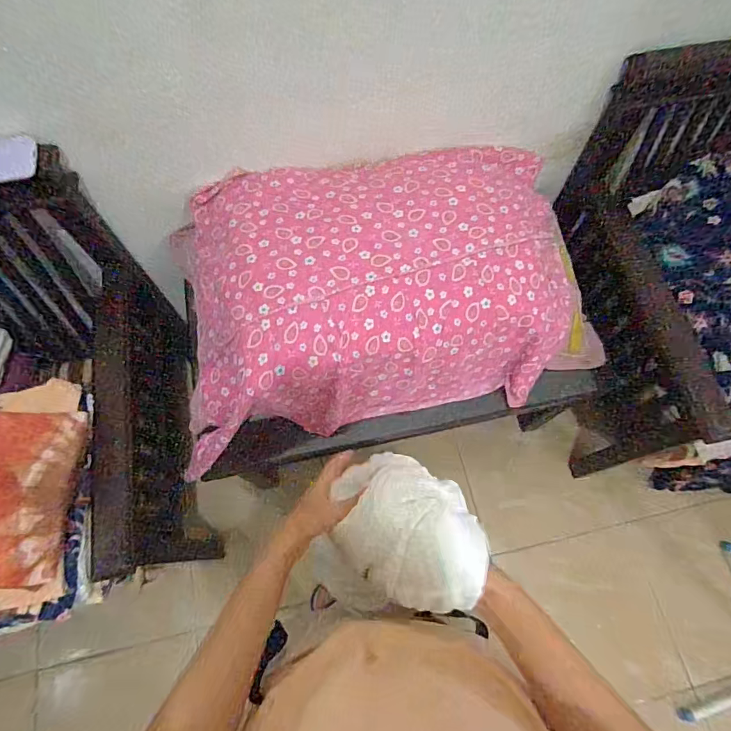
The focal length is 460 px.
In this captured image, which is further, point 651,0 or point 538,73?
point 538,73

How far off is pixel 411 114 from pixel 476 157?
0.913 ft

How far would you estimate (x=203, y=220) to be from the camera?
2.805 feet

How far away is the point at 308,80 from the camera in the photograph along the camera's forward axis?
40.56 inches

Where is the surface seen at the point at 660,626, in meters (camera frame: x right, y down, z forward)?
(0.764, 0.676, 1.186)

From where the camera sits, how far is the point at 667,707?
112.7cm

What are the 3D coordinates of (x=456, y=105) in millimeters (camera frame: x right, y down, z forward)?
(209, -600, 1056)

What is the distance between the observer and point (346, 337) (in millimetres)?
744

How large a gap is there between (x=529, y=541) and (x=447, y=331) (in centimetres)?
84.0

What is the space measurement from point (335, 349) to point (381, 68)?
0.712 m

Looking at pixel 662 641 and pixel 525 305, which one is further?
pixel 662 641

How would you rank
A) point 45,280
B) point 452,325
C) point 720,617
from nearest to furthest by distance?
point 452,325 < point 45,280 < point 720,617

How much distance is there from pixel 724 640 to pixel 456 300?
1.226m

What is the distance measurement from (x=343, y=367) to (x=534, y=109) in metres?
0.739

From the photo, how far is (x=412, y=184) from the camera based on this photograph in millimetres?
842

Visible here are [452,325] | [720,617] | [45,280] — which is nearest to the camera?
[452,325]

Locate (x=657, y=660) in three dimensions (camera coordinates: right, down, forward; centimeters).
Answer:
(75.0, 75.8, 117.7)

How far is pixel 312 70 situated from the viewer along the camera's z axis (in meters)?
1.016

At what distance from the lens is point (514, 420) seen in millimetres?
1266

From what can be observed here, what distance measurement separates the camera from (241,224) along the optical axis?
81.6 cm

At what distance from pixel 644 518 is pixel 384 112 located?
1.233 meters

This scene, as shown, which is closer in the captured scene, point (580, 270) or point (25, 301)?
point (25, 301)

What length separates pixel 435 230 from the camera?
31.56 inches
